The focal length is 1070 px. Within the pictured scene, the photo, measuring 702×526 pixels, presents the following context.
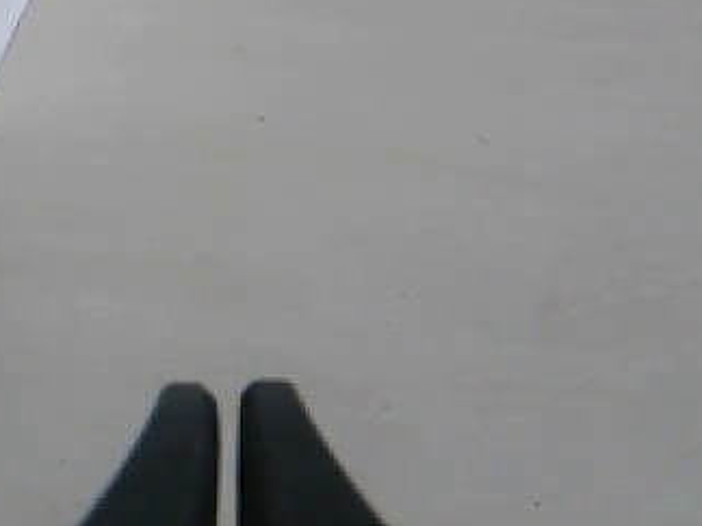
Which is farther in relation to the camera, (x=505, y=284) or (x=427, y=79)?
(x=427, y=79)

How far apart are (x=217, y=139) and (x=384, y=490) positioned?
20.1cm

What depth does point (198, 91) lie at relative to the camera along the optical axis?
0.51 metres

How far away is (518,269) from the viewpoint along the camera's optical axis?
1.403 feet

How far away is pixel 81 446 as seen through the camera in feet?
1.11

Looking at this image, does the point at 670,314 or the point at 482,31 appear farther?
the point at 482,31

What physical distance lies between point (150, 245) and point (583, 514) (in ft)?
0.61

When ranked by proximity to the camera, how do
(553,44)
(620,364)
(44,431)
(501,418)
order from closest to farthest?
1. (44,431)
2. (501,418)
3. (620,364)
4. (553,44)

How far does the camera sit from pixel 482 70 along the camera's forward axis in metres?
0.55

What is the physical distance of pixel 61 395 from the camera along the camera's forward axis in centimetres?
35.3

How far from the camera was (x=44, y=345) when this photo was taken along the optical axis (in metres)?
0.37

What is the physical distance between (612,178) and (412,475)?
0.648 feet

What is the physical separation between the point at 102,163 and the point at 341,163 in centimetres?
10.5

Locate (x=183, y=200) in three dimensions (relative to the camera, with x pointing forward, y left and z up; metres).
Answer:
(0.441, 0.070, 0.026)

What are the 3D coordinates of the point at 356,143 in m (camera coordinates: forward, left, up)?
(0.486, -0.003, 0.054)

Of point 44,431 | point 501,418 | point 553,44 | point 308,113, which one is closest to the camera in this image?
point 44,431

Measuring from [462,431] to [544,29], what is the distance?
304 mm

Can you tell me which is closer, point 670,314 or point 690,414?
point 690,414

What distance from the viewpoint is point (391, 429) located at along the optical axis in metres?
0.36

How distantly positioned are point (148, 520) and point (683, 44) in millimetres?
556

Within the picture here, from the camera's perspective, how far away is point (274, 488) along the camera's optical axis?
9.3 cm

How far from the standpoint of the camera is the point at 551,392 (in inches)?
14.88

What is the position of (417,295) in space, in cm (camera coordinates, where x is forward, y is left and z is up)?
(40.9, -2.5, -1.2)
